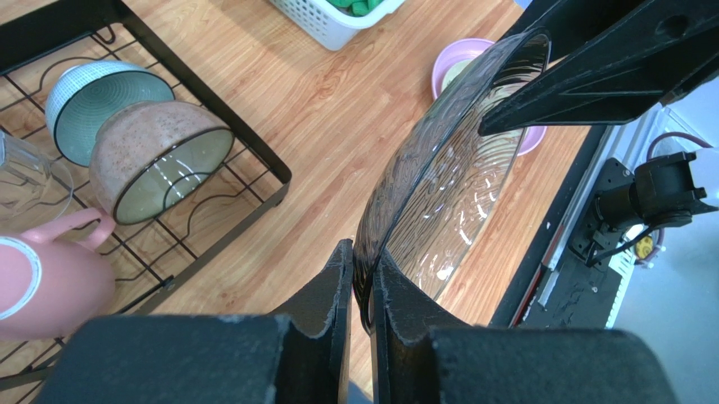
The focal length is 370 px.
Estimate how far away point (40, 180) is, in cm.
30.6
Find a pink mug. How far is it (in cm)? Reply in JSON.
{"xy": [56, 275], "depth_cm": 24.9}
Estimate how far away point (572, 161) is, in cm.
59.3
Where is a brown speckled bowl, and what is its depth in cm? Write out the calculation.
Pixel: (163, 145)
Endpoints: (95, 193), (211, 113)
Span in the image = √((211 − 95)² + (193 − 113)²) = 141 px
Real span ≈ 11.1 cm
Depth = focal length × real span ÷ span in the image = 370 × 11.1 ÷ 141 = 29.1 cm
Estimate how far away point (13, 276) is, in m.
0.239
